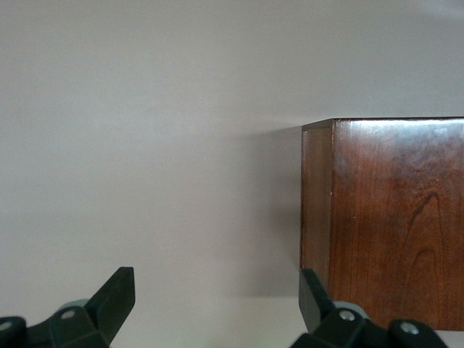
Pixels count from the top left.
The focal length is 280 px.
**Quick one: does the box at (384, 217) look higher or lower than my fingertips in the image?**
In the image, the box at (384, 217) appears higher than the fingertips.

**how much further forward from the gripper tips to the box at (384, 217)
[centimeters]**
26.7 centimeters ahead.

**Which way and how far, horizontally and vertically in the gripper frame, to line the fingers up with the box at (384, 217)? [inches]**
You'd move 9.5 inches right and 1.0 inches down.

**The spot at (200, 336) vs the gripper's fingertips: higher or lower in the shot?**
In the shot, the spot at (200, 336) appears lower than the gripper's fingertips.

